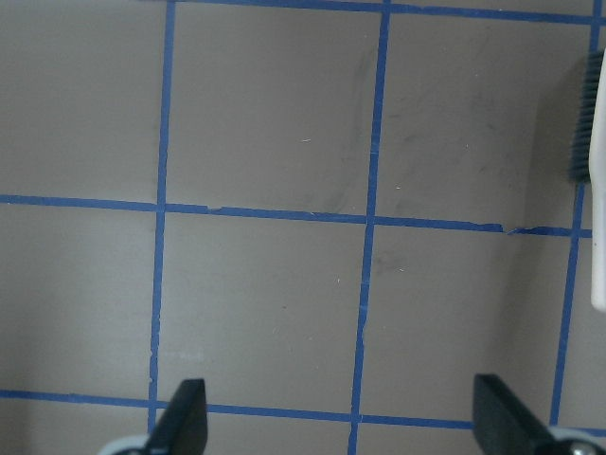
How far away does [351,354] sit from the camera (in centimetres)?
52.2

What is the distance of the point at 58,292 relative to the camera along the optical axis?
20.62 inches

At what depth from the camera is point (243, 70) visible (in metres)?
0.50

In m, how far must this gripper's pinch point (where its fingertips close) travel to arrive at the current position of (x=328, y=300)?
0.36

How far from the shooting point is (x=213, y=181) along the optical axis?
1.673 feet

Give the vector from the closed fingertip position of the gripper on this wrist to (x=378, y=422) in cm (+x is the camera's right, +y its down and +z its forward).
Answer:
(7.7, 17.4, 36.7)

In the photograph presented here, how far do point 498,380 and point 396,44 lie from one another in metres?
0.44

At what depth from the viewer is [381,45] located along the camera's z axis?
0.49 metres

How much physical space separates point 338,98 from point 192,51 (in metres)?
0.17

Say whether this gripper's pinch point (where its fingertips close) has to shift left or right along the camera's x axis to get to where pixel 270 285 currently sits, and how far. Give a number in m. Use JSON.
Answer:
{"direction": "left", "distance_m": 0.052}

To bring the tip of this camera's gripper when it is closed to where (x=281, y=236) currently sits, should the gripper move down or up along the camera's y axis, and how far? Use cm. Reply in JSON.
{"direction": "up", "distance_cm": 4.9}

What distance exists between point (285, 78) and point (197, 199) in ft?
0.56

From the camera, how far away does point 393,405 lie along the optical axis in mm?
526

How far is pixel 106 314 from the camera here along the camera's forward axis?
0.52 metres

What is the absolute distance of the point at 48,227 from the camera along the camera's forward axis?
51.8 centimetres

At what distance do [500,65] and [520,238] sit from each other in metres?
0.20

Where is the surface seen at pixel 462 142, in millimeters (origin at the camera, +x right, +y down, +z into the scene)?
(180, -98, 500)

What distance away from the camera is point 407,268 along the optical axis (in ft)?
1.68

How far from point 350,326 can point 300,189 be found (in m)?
0.17

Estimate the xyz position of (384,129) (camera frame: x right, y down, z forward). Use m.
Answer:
(0.092, -0.114, 0.501)

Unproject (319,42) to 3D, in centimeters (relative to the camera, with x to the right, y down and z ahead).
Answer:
(1.7, -21.1, 49.6)

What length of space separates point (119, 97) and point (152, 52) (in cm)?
6.3
